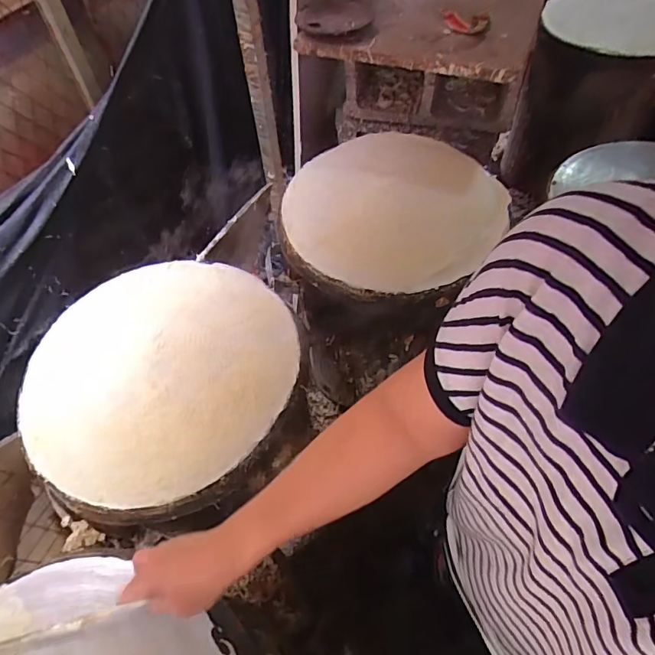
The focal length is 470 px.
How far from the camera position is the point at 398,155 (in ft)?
2.789

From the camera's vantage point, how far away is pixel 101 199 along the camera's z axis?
1.293m

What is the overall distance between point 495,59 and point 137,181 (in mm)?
1038

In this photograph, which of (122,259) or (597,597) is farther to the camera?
(122,259)

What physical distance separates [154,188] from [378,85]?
30.13 inches

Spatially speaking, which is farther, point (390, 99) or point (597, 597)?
point (390, 99)

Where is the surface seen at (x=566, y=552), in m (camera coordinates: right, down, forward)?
(0.140, 0.132, 0.274)

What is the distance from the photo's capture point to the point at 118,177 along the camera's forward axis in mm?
1313

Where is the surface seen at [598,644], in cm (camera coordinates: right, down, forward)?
(15.0, 17.6, 25.9)

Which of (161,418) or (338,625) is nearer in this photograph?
(161,418)

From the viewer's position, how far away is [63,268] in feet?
4.059

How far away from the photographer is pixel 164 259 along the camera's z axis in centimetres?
76.1

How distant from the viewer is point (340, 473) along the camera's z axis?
1.388ft

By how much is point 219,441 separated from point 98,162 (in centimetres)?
98.3

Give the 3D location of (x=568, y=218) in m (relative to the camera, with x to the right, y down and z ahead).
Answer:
(0.134, -0.061, 0.260)

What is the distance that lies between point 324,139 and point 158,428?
102.0 centimetres

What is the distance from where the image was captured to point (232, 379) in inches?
24.44

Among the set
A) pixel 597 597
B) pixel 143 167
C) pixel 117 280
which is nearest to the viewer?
pixel 597 597

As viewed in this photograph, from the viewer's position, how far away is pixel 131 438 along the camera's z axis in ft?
1.894

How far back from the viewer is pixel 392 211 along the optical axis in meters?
0.778

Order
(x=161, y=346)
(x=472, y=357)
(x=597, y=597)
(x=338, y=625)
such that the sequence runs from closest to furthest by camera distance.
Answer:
(x=597, y=597) → (x=472, y=357) → (x=161, y=346) → (x=338, y=625)

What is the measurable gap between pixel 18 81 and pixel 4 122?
0.106m

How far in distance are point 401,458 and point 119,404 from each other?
1.272 ft
